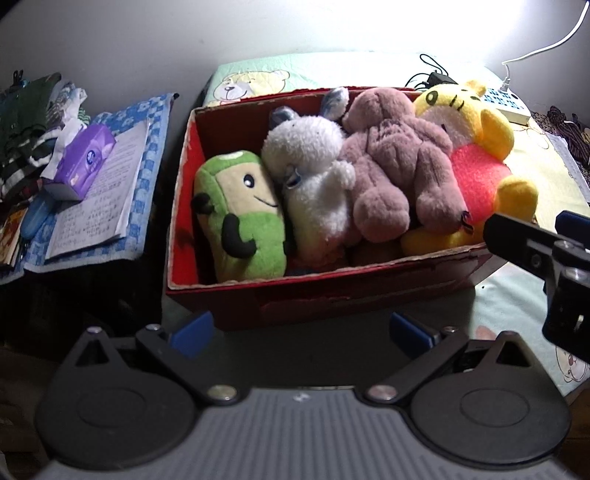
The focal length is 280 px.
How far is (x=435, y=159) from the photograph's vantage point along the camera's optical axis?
186mm

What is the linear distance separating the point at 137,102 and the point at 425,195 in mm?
767

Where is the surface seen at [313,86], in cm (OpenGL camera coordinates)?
(1.8, 31.2, -47.5)

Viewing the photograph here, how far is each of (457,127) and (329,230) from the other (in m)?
0.150

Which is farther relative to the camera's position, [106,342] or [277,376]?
[277,376]

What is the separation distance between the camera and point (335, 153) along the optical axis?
0.215 metres

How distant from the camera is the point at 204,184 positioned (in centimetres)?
21.2

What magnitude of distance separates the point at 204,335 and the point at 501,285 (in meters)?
0.340

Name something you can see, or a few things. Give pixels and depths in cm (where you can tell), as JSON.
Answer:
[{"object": "purple tissue pack", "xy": [83, 158], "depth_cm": 36.4}, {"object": "blue checked cloth", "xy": [148, 122], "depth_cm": 46.0}, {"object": "white plush", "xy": [313, 177], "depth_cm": 21.8}, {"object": "red shirt", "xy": [475, 147], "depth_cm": 19.3}, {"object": "open notebook", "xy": [99, 195], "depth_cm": 38.9}, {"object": "green plush", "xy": [243, 220]}]

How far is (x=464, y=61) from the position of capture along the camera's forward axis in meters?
0.561

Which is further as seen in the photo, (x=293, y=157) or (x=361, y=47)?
(x=361, y=47)

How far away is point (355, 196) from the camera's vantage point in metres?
0.203

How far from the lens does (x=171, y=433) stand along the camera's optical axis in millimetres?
41

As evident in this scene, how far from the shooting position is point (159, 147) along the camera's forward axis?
44.2 cm

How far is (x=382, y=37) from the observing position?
20.58 inches

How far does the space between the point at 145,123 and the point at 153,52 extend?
0.219 meters

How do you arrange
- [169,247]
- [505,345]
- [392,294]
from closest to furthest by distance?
1. [505,345]
2. [169,247]
3. [392,294]

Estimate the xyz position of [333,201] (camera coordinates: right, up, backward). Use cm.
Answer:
(2.2, 3.3, -20.5)
